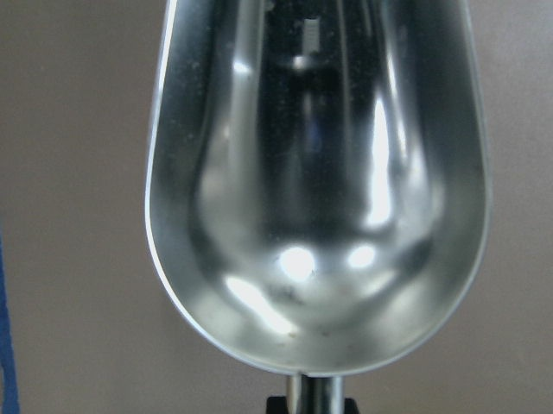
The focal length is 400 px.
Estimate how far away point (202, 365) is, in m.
0.254
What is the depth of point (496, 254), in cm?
26.3
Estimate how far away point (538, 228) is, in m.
0.263
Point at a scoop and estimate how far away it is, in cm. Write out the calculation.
Position in the image: (317, 181)
Endpoints: (145, 207), (489, 207)
Span in pixels = 489 − 145 = 344 px
Real span ≈ 11.1 cm
Depth = focal length × real span ÷ span in pixels = 400 × 11.1 ÷ 344 = 12.9 cm
